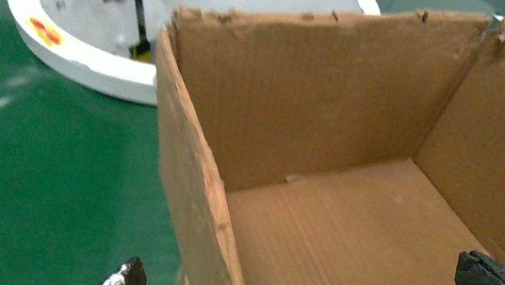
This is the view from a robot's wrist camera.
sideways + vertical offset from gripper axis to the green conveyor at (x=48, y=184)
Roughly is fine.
239 millimeters left; 130 millimeters down.
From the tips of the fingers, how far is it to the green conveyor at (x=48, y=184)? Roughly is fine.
378 millimeters.
